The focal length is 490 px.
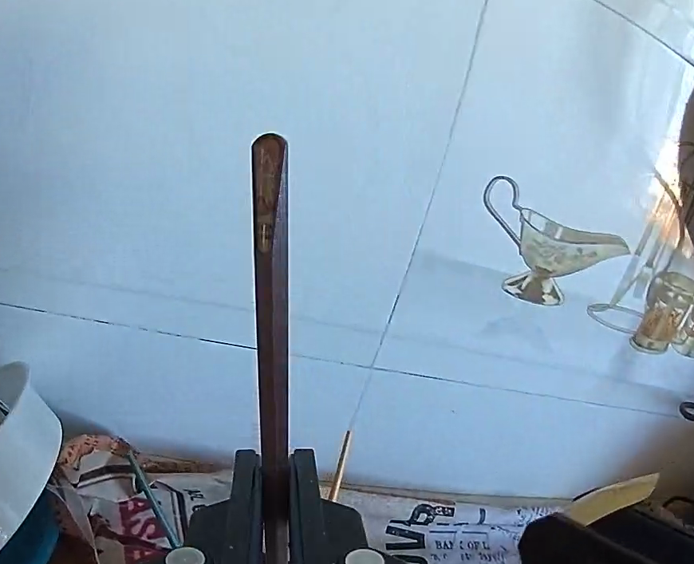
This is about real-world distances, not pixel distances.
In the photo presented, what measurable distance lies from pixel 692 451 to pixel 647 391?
0.169 meters

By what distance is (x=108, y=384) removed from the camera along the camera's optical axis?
33.8cm

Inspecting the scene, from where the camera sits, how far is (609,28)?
0.832 ft

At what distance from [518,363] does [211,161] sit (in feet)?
0.881

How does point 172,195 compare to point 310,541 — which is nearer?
point 310,541

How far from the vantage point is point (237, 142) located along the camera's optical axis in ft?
0.891

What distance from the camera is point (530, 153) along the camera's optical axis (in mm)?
291

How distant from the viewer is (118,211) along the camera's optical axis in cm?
28.1

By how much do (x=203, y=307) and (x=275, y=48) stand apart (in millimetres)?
173

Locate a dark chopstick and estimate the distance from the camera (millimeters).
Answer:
[270, 323], 95 millimeters

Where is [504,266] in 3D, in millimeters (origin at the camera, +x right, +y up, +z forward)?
(109, 12, 327)

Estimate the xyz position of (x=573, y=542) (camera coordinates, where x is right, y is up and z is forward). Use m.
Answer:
(0.060, -0.063, 0.102)

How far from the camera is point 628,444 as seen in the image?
43.2cm

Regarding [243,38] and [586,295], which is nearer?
[243,38]

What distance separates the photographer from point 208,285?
12.26 inches

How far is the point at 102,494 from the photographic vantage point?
1.069 feet

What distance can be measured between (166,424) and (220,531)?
30.9 centimetres

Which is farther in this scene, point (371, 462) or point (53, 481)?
point (371, 462)
